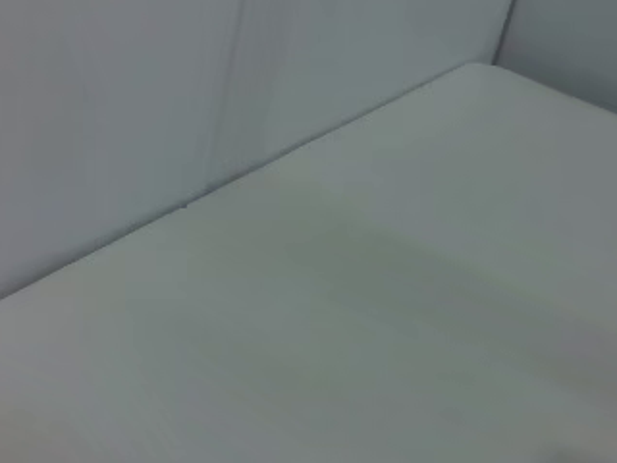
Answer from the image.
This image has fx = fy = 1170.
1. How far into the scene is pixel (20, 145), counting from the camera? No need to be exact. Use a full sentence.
Looking through the camera, pixel (20, 145) is about 47 cm away.
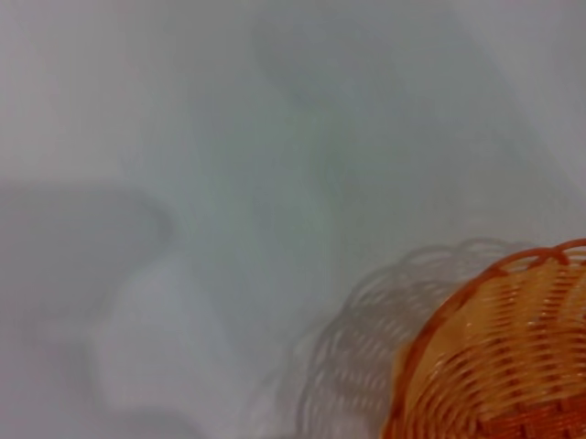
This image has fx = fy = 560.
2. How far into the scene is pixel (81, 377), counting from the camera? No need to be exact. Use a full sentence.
Looking through the camera, pixel (81, 377) is about 19 cm away.
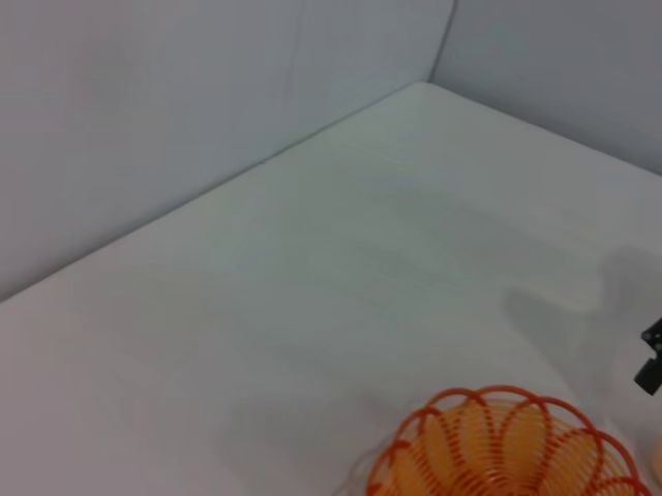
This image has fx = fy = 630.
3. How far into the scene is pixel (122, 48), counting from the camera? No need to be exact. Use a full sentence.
Looking through the camera, pixel (122, 48) is about 39 cm away.
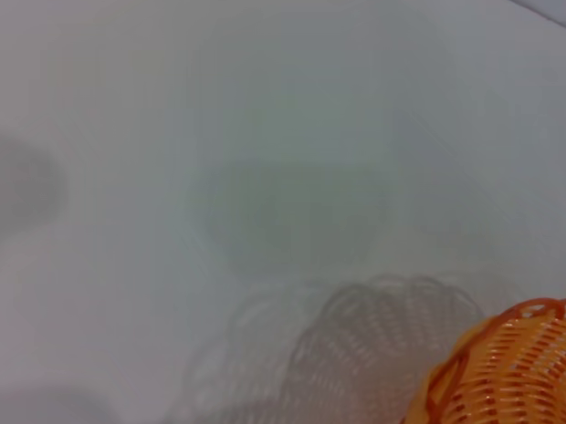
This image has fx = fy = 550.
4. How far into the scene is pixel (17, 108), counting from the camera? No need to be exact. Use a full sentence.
Looking through the camera, pixel (17, 108) is about 19 cm away.
